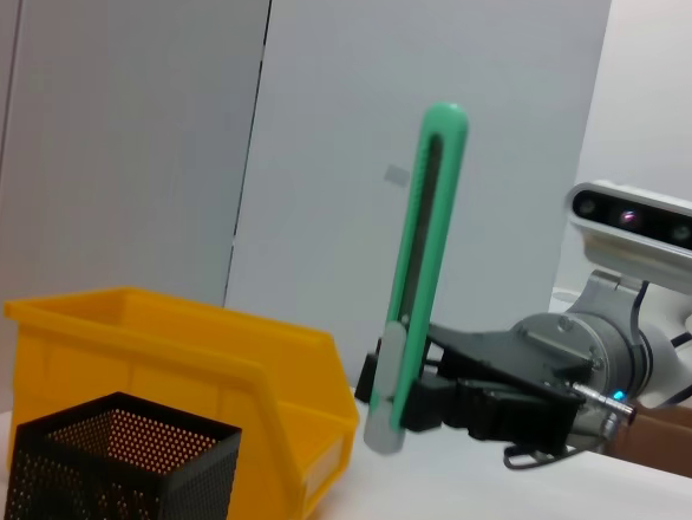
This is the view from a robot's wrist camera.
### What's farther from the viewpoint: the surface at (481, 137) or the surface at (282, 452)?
the surface at (481, 137)

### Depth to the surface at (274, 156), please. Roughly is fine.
0.92 metres

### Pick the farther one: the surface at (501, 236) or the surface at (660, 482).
the surface at (501, 236)

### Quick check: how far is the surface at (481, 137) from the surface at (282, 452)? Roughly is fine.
0.54 metres

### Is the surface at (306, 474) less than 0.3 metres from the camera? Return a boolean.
false

